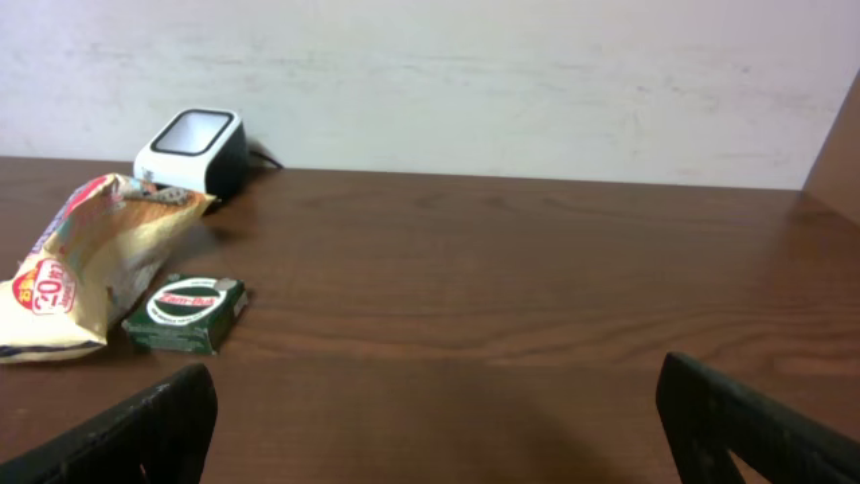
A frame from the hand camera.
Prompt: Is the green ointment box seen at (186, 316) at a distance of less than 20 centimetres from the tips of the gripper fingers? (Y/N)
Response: N

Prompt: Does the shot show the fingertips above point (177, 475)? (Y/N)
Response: Y

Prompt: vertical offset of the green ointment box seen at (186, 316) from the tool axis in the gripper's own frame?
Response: down by 11.0 centimetres

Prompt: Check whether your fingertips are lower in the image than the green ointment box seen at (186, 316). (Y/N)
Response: Y

